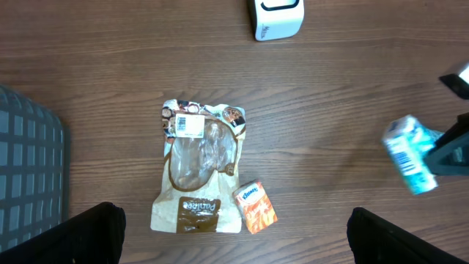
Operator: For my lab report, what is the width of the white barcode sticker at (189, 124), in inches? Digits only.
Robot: 1.9
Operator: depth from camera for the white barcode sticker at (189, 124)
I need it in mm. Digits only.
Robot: 410
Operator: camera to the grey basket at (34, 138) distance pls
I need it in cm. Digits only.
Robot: 31.3
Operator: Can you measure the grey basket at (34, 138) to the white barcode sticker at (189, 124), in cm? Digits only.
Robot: 21.2
